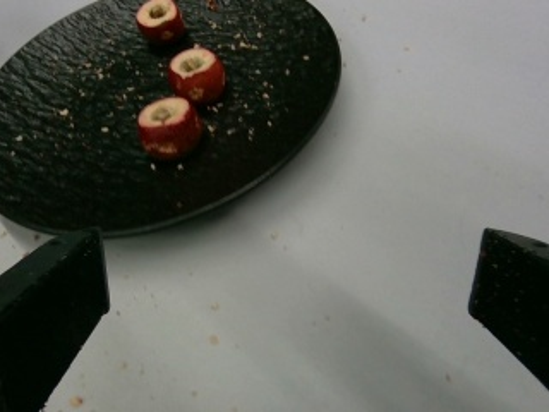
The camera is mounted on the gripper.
1. I want to know how far the point at <222, 244> is from the camera.
16.5cm
2. am i right that the point at <122, 290> is further from camera than the point at <385, 30>
nope
3. Along the viewing direction, how far away is the point at <194, 136>?
17.6cm
4. what is distance of the point at <38, 193> to the camera
16.9cm
